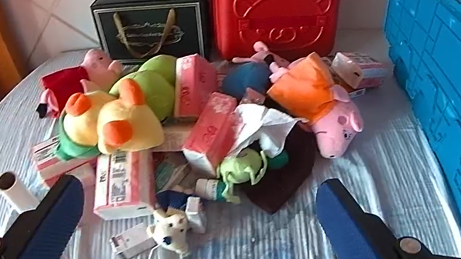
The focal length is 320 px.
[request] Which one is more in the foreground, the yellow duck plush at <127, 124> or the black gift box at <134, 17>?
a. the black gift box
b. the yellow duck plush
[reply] b.
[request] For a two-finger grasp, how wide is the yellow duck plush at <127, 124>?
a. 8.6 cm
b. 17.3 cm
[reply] a.
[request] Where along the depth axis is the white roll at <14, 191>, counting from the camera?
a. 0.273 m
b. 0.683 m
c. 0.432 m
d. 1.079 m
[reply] c.
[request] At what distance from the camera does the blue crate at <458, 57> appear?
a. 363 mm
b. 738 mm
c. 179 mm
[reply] a.
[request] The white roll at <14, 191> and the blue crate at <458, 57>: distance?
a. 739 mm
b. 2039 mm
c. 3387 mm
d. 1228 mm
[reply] a.
